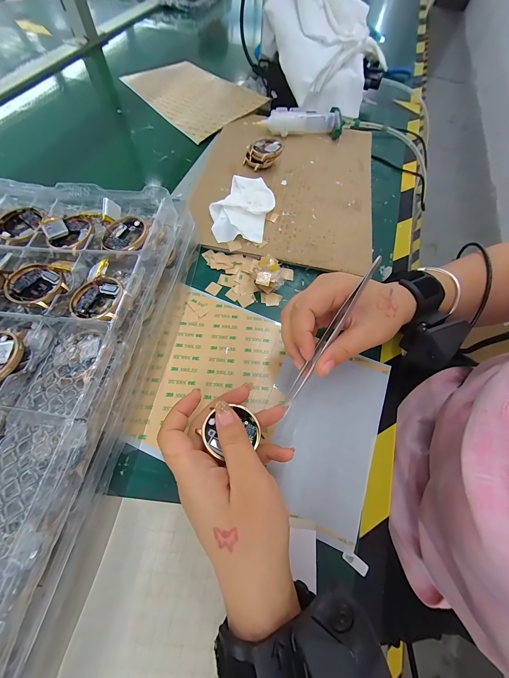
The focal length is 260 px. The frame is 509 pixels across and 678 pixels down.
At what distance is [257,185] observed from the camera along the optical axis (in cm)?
36.2

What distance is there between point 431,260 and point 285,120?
1.313 meters

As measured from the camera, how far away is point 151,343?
10.62 inches

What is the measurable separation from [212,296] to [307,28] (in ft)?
1.586

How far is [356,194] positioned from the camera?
0.383 m

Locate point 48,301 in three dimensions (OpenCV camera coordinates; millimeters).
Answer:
(-176, -32, 222)

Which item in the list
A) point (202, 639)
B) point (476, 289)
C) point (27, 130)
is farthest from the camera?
point (27, 130)

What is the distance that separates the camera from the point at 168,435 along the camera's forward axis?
0.600ft

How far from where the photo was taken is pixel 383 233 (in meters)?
0.364

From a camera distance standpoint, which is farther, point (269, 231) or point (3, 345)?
point (269, 231)

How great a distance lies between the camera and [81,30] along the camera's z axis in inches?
23.27

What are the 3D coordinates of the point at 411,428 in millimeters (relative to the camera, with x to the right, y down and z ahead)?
(195, 111, 324)

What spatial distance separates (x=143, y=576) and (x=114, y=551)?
0.028m

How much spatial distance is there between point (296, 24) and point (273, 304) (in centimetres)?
48.1

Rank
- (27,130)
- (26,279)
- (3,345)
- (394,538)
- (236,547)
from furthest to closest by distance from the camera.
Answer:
1. (27,130)
2. (394,538)
3. (26,279)
4. (3,345)
5. (236,547)

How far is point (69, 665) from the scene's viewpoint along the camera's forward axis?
164 millimetres

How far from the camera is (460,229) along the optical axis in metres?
1.469

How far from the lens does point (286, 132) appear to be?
43.1 cm

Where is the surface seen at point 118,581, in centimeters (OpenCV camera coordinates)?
(-9.7, 17.3, 18.6)

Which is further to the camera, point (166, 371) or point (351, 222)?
point (351, 222)

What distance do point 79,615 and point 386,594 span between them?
1.244 feet

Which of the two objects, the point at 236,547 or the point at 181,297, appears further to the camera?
the point at 181,297

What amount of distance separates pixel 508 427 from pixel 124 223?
35.7 centimetres
